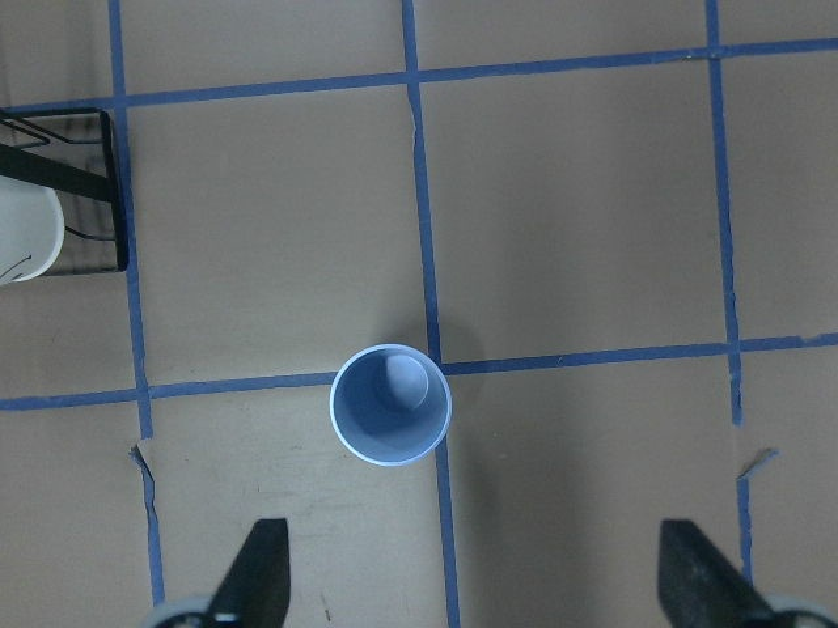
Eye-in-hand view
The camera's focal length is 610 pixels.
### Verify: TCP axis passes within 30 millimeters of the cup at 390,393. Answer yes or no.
No.

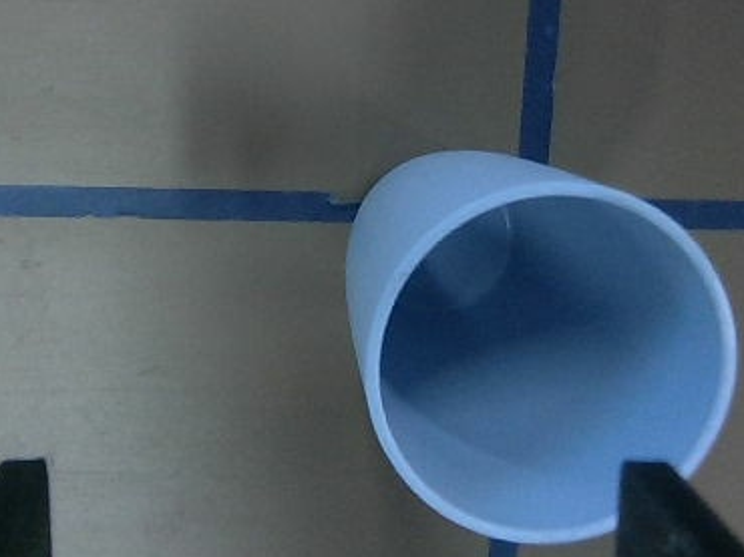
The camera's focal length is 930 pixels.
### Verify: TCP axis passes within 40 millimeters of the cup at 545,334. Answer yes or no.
No.

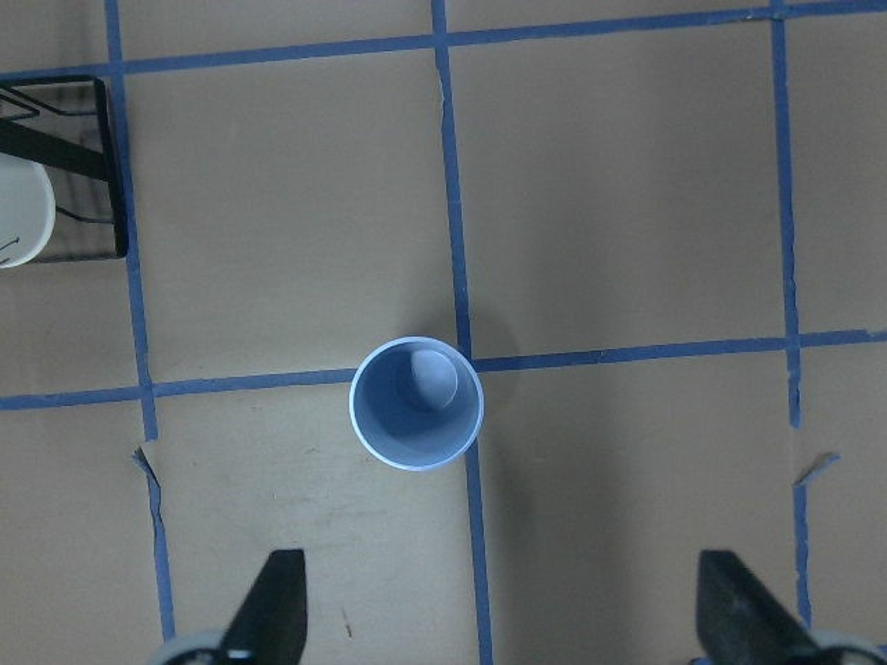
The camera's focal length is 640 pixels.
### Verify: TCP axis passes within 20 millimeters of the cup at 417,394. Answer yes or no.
No.

